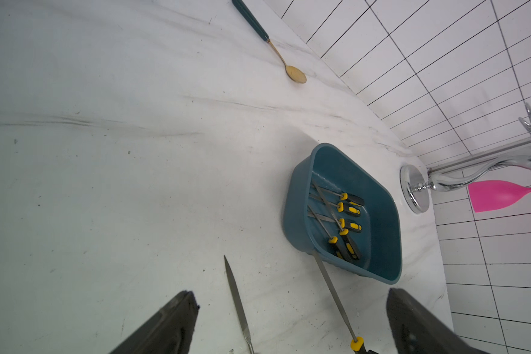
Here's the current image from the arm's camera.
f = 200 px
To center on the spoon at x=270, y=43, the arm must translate left.
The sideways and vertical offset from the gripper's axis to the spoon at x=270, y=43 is 2.8 cm left and 13.6 cm up.
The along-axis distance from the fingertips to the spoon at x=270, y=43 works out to 40.5 cm.
